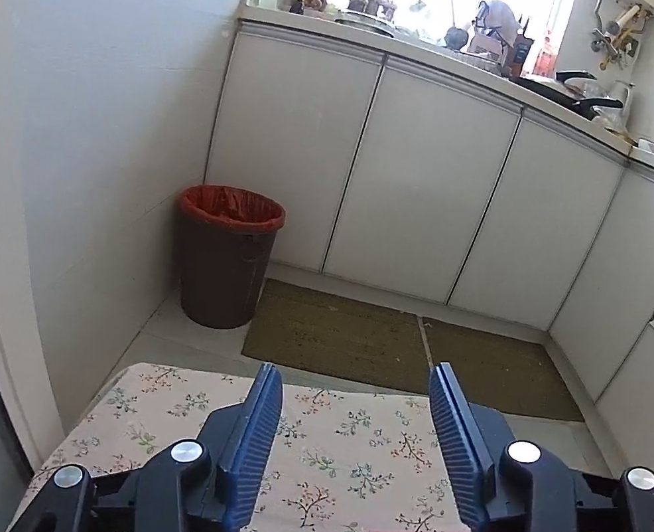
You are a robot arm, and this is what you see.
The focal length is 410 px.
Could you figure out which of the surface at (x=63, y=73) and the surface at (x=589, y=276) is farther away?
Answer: The surface at (x=589, y=276).
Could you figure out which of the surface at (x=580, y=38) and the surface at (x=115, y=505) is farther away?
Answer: The surface at (x=580, y=38).
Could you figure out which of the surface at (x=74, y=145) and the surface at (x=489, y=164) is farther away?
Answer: The surface at (x=489, y=164).
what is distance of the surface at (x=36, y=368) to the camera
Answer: 31.9 centimeters.
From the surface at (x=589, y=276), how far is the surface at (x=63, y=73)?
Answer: 137.5 centimeters.
